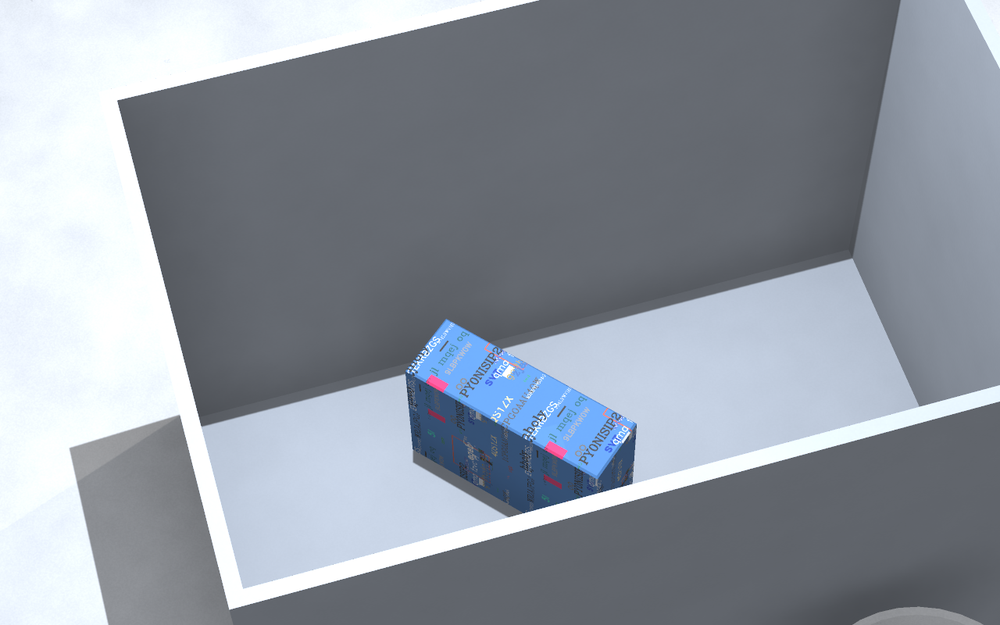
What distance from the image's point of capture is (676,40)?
84.5 centimetres

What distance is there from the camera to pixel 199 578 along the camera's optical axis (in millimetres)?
930

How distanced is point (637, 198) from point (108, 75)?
0.28m

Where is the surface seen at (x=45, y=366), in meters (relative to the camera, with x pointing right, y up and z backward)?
(-0.193, -0.023, -0.984)

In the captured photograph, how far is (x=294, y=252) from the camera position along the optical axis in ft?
2.91

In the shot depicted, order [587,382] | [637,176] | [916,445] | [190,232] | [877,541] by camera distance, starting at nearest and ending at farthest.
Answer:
[916,445] < [877,541] < [190,232] < [637,176] < [587,382]

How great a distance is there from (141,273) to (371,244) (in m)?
0.15

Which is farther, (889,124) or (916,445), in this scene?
(889,124)

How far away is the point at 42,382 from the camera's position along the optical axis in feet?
3.21

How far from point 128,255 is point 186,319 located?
12.0 centimetres

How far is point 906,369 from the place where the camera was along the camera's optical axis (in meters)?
0.97

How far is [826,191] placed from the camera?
3.154 feet

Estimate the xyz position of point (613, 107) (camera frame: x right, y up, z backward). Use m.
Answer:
(0.043, 0.077, -0.868)

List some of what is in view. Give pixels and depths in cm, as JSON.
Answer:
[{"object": "box", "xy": [512, 425], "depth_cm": 88.7}]

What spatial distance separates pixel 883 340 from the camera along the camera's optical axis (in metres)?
0.98

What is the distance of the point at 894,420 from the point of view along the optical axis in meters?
0.71

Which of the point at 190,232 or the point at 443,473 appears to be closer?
the point at 190,232

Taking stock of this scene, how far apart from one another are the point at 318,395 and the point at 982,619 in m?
0.29
